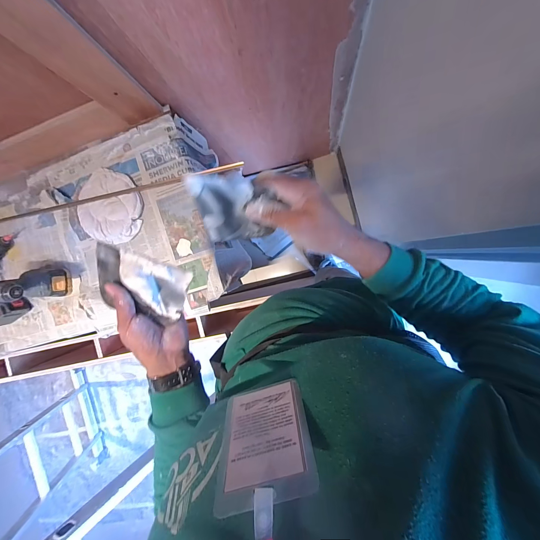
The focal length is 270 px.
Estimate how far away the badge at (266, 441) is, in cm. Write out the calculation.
Edge pixels: (277, 383), (277, 504)
True size ≈ 9.7 cm
Size in pixels = 504 − 383 = 121 px
Depth = focal length × true size ÷ size in pixels = 270 × 9.7 ÷ 121 = 21.6 cm
